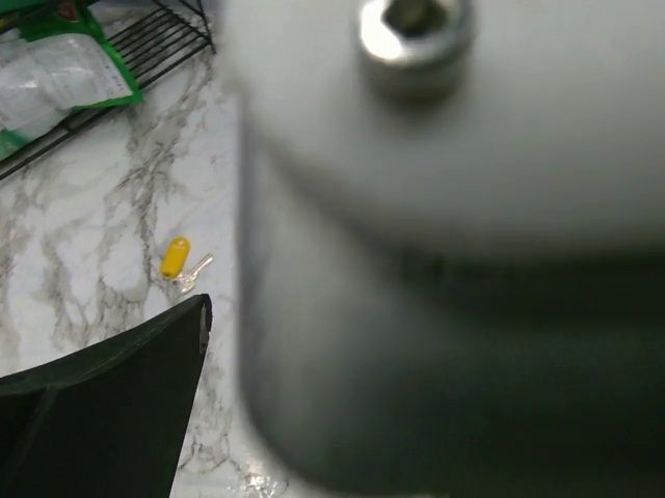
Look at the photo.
Question: Along the approach direction, how far must the gripper still advance to reach the yellow key @ <174, 259>?
A: 40.5 centimetres
B: 19.1 centimetres
Answer: B

Question: Left or right of the claw is the yellow key @ <174, 259>?
A: left
B: right
Answer: A

